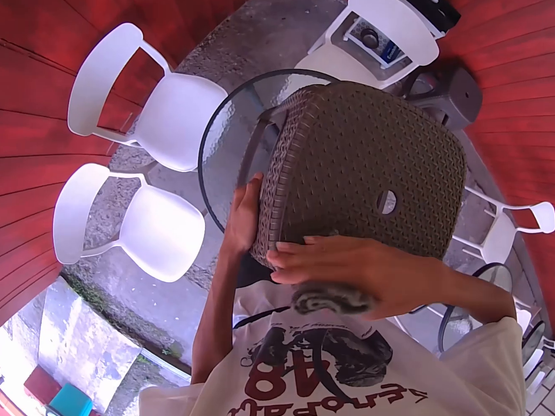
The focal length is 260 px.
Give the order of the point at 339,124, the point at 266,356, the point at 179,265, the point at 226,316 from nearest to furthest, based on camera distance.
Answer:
the point at 339,124 < the point at 266,356 < the point at 226,316 < the point at 179,265

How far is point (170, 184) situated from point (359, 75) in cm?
113.6

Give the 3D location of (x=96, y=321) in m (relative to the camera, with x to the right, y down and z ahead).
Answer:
(-1.396, 0.849, 1.463)

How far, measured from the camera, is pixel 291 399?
0.774 ft

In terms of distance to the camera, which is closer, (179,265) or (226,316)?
(226,316)

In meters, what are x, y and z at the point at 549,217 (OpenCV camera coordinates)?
(1.717, 0.078, 0.947)

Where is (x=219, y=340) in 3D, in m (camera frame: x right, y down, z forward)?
(-0.099, 0.214, 0.374)

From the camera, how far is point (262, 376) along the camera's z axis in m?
0.28

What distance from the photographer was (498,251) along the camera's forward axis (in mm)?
1233

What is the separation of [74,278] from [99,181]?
1.38 m

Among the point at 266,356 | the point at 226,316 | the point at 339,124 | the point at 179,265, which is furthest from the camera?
the point at 179,265

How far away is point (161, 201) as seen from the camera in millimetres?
971

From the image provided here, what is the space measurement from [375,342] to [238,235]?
294 mm

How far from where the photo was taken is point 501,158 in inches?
56.67

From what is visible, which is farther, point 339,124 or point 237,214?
point 237,214

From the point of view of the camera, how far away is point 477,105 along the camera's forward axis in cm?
106.7

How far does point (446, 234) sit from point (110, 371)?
8.371ft

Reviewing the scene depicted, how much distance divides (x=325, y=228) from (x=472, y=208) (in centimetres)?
208.0

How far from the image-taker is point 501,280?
3.200 feet

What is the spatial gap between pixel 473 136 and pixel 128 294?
2755mm

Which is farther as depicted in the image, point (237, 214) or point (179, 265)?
point (179, 265)

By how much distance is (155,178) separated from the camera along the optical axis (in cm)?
140.1

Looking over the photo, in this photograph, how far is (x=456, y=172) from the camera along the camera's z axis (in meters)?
0.31
